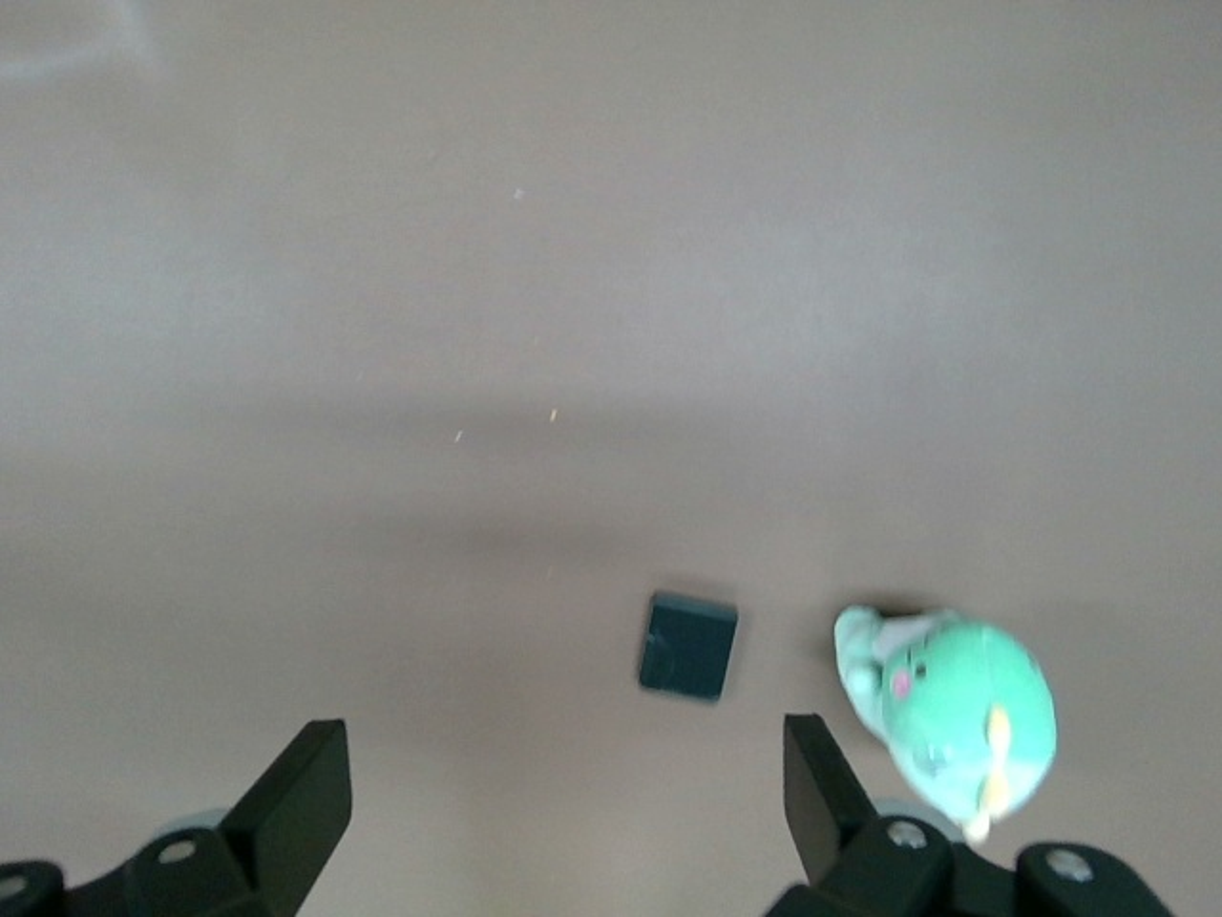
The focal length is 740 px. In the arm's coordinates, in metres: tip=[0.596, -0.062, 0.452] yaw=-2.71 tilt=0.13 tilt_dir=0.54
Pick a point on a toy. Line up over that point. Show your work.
Toy: pixel (940, 682)
Where the gripper would land: (665, 463)
Error right in the picture ~ 0.175 m
Error up in the picture ~ -0.113 m
Picture right, in the arm's axes = (cos(yaw), sin(yaw)) = (cos(-2.71), sin(-2.71)) = (-0.908, -0.418)
Picture up, in the arm's axes = (-sin(yaw), cos(yaw)) = (0.418, -0.908)
Move = error right * picture right + error up * picture up = 0.175 * (-0.908, -0.418) + (-0.113) * (0.418, -0.908) = (-0.206, 0.029) m
New position = tip + move = (0.596, -0.062) + (-0.206, 0.029) = (0.390, -0.033) m
Length of the move = sqrt((-0.206)**2 + 0.029**2) = 0.208 m
Lined up before moving (within 0.02 m)? 0.208 >= 0.02, so no
